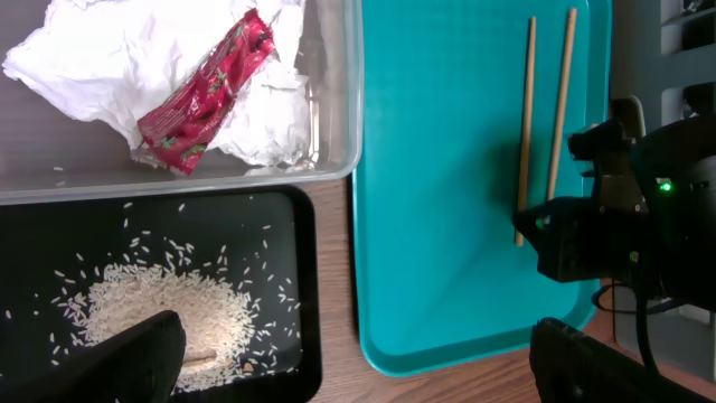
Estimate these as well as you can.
Question: What is the distance between the camera and the red wrapper @ (207, 95) in millimeters?
Answer: Estimated at 250 millimeters.

Question: Let me know how far beyond the white napkin @ (101, 67) the spot at pixel (468, 211) sits along the viewing direction. I need it in millimeters.
Answer: Just about 127 millimeters.

Question: Report the point-to-point distance between the spot at pixel (468, 211) and the white napkin @ (101, 67). I need it in millimeters.
Answer: Straight line: 339 millimeters.

Question: How far away from the viewer does the spot at pixel (385, 40) sit in millimeters?
Answer: Looks like 334 millimeters.

Question: Can you tell if the spot at pixel (344, 188) is closer to the camera than the spot at pixel (544, 101)?
Answer: Yes

Question: What's the camera depth reading for the spot at pixel (451, 202) in millimeters?
Answer: 373 millimeters.

Question: The spot at pixel (477, 78) is how far from the camera in millimeters?
Answer: Around 369 millimeters.

Question: what depth is the spot at pixel (637, 266) at
I need it in millimeters.
Answer: Depth: 255 millimeters.

